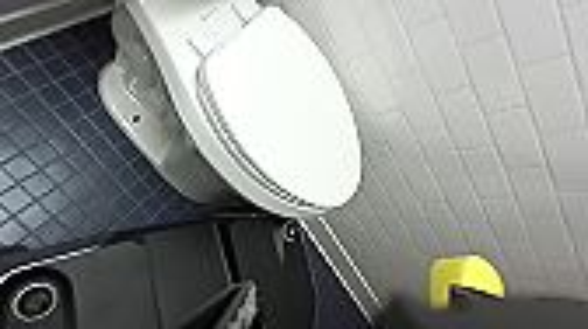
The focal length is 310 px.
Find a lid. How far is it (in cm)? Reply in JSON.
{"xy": [278, 96], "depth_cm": 61.3}
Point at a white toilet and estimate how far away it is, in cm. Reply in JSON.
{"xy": [222, 92], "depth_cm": 52.0}
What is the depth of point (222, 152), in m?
0.546
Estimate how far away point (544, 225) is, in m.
0.737
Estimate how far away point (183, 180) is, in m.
0.879
